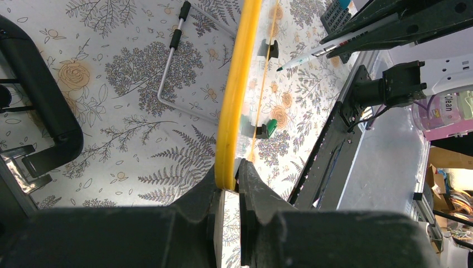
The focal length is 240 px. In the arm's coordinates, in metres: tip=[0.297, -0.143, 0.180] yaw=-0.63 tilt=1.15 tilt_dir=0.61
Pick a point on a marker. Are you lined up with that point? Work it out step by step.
Marker: at (324, 48)
Where the gripper would land, going straight down: (150, 171)
Error right in the picture ≈ 0.119 m
Error up in the picture ≈ 0.124 m
Picture right, in the arm's axes = (cos(yaw), sin(yaw)) = (cos(-0.63), sin(-0.63)) = (0.808, -0.589)
Picture up, in the arm's axes = (-sin(yaw), cos(yaw)) = (0.589, 0.808)
Move = error right · picture right + error up · picture up = 0.119 · (0.808, -0.589) + 0.124 · (0.589, 0.808) = (0.169, 0.030) m
Goal = tip + move = (0.297, -0.143) + (0.169, 0.030) = (0.466, -0.113) m
Length of the move = √(0.169² + 0.030²) = 0.172 m
Lined up (within 0.02 m)? 0.172 ≥ 0.02, so no
